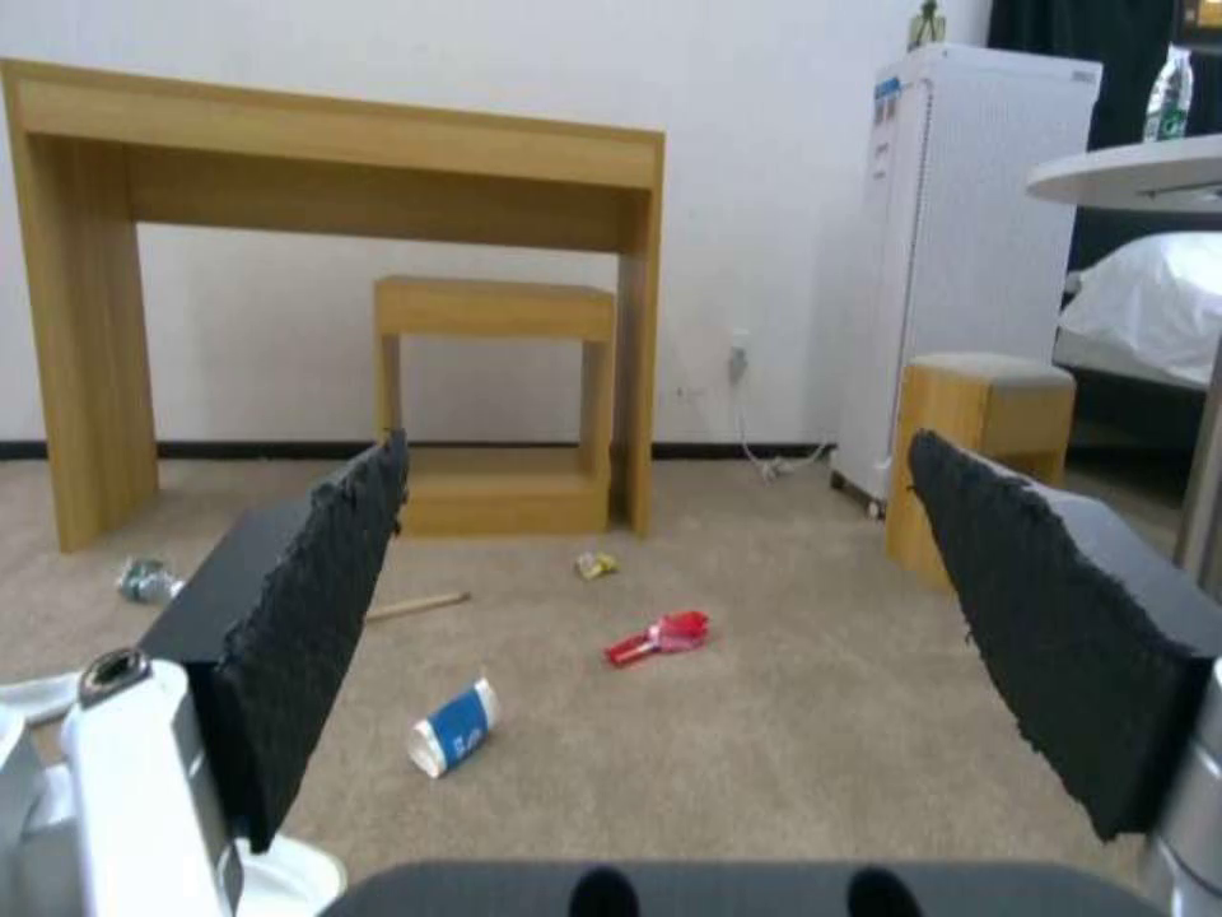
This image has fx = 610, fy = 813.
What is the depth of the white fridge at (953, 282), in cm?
178.6
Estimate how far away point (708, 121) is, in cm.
215.8
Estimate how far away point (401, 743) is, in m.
0.92
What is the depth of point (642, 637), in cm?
117.6
